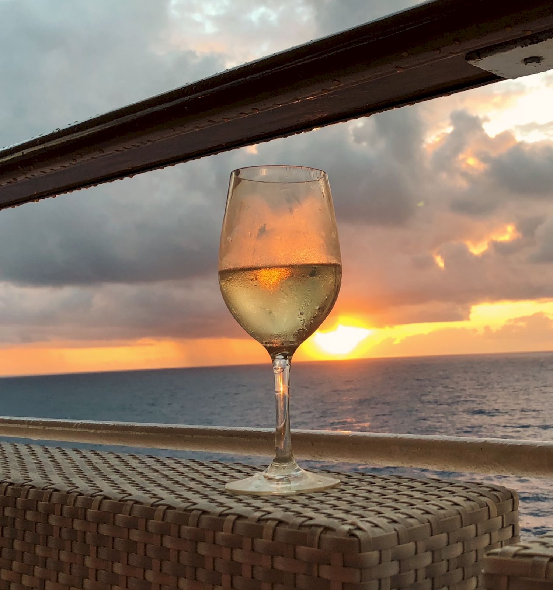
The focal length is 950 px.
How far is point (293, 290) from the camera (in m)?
0.58
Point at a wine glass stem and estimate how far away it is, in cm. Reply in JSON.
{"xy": [282, 412], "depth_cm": 57.6}
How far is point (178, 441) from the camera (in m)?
0.76
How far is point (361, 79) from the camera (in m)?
0.59
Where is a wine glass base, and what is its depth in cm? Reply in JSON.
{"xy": [282, 484], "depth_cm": 57.3}
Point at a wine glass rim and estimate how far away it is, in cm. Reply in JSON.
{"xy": [280, 166], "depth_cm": 60.7}
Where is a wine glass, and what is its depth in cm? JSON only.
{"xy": [280, 288], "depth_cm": 58.0}
